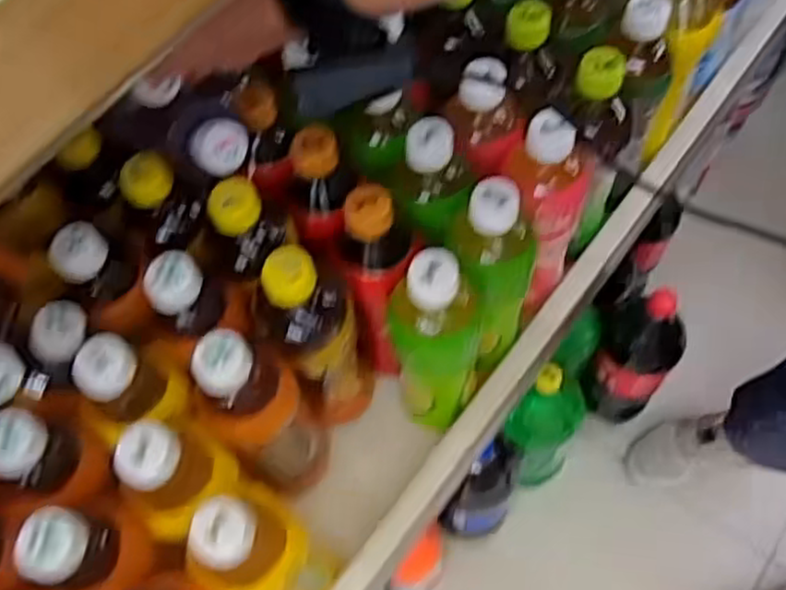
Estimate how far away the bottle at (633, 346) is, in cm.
96.5
